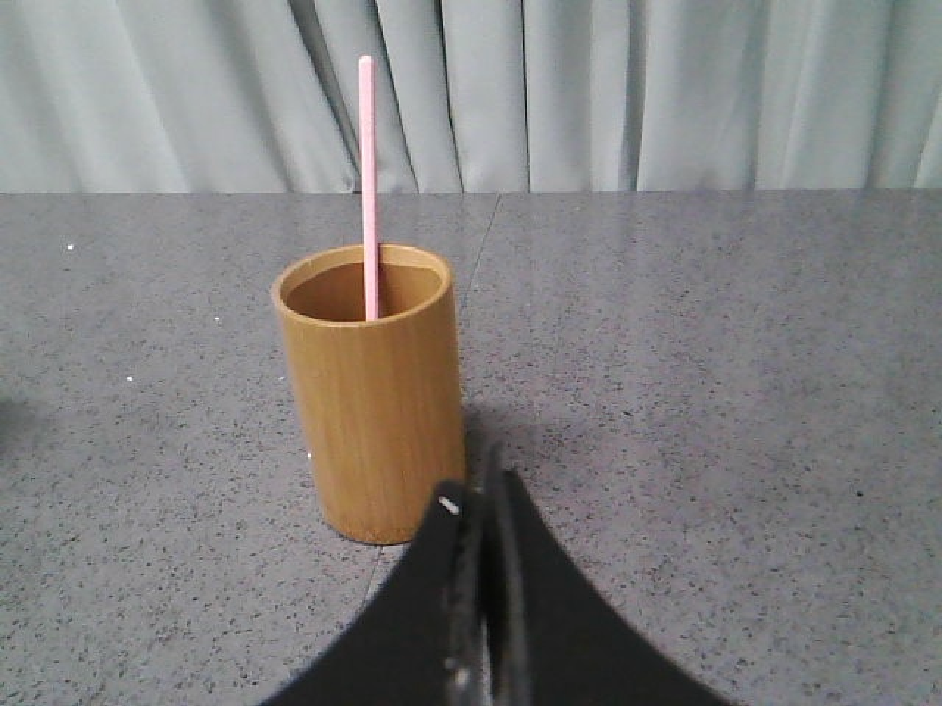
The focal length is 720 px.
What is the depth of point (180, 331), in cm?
55.5
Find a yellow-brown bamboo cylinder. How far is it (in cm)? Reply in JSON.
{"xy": [376, 403], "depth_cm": 31.4}
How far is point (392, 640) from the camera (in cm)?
7.1
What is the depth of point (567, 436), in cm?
42.4
